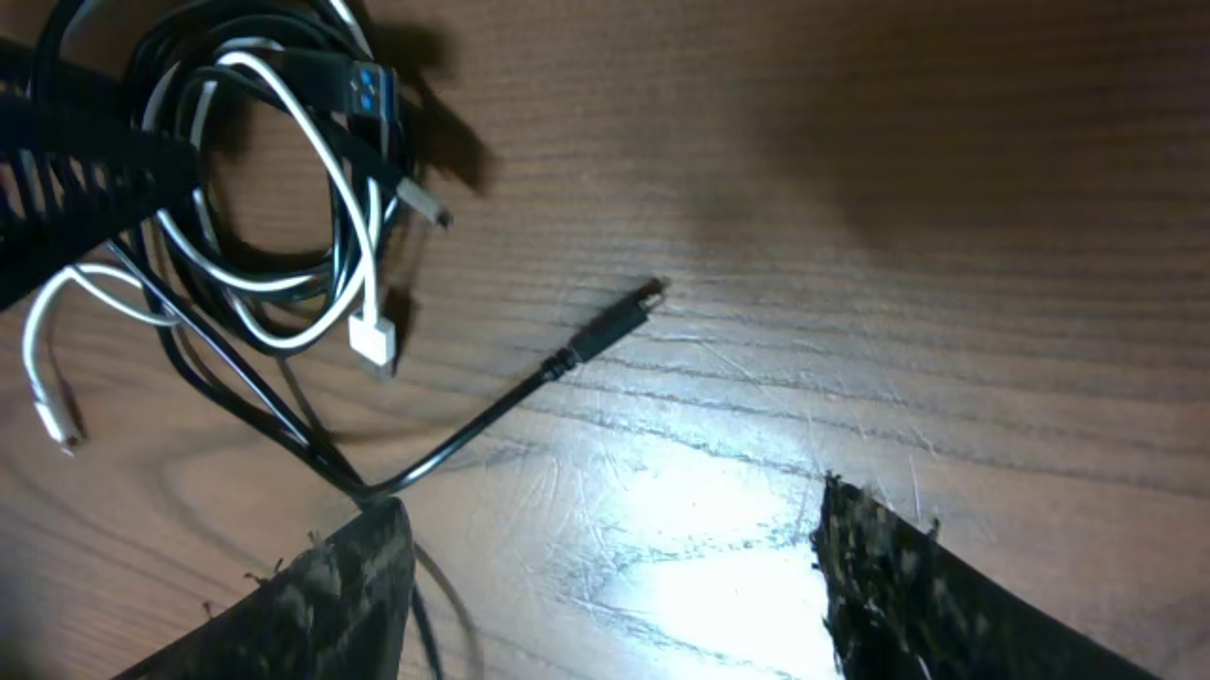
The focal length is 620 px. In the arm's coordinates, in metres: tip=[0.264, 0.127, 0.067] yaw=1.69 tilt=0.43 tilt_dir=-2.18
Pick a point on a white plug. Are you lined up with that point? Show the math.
White plug: pixel (371, 337)
Spot straight below the gripper: (693, 426)
Error right in the picture ≈ -0.100 m
Error up in the picture ≈ 0.020 m
Picture right, in the arm's axes = (cos(yaw), sin(yaw)) = (cos(1.69), sin(1.69)) = (-0.119, 0.993)
Picture up, in the arm's axes = (-sin(yaw), cos(yaw)) = (-0.993, -0.119)
Move = error right × picture right + error up × picture up = -0.100 × (-0.119, 0.993) + 0.020 × (-0.993, -0.119) = (-0.008, -0.102) m
Target = tip + move = (0.264, 0.127) + (-0.008, -0.102) = (0.256, 0.025) m
Length of the move = √((-0.008)² + (-0.102)²) = 0.102 m
Lined up (within 0.02 m)? 0.102 ≥ 0.02, so no
